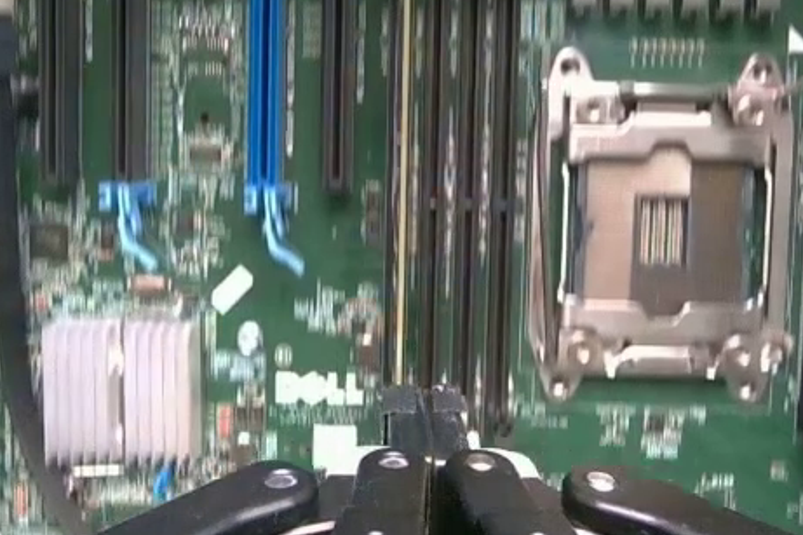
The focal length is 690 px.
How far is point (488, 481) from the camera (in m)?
0.101
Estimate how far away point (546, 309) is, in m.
0.202
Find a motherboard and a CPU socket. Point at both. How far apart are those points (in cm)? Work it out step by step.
Motherboard: pixel (408, 46), depth ~ 20.0 cm
CPU socket: pixel (664, 199), depth ~ 20.0 cm
Gap across the image ~ 8.7 cm
Depth gap = 20.0 - 20.0 = 0.0 cm
Distance = sqrt(gap across the image**2 + depth gap**2) = sqrt(8.7**2 + 0.0**2) = 8.7 cm
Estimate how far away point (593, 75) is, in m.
0.201
